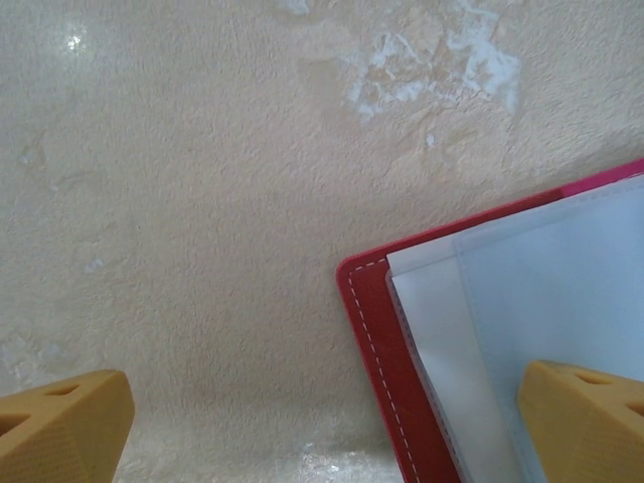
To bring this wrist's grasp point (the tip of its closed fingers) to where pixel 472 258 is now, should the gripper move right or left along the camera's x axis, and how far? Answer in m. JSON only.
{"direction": "right", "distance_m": 0.037}

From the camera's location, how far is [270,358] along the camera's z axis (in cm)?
10.4

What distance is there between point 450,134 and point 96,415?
103 millimetres

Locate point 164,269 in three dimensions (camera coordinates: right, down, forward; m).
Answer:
(-0.042, 0.008, 0.106)

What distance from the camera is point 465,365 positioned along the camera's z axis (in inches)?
3.83

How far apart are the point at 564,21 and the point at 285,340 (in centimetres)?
10.5

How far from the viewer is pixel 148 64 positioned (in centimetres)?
10.5

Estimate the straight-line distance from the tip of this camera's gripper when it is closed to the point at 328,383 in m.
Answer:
0.010

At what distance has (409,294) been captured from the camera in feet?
0.320

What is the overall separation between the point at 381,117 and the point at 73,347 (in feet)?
0.346

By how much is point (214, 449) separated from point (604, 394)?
0.305 ft

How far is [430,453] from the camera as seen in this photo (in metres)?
0.100

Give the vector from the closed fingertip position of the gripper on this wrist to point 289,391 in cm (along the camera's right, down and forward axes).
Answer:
(-0.8, 0.6, 1.0)

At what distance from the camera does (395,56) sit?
9.8 centimetres

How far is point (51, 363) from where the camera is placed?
0.363ft

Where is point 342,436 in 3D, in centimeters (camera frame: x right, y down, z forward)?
(0.7, 5.2, 10.3)

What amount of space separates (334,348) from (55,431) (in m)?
0.061

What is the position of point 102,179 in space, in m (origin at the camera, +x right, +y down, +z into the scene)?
(-0.059, -0.016, 0.107)

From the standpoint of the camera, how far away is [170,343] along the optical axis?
0.351 feet

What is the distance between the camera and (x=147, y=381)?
0.108 metres

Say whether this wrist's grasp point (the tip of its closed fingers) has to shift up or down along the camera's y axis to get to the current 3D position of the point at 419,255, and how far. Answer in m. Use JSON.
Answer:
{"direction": "up", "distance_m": 0.030}

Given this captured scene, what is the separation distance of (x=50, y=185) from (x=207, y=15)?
6.4 centimetres
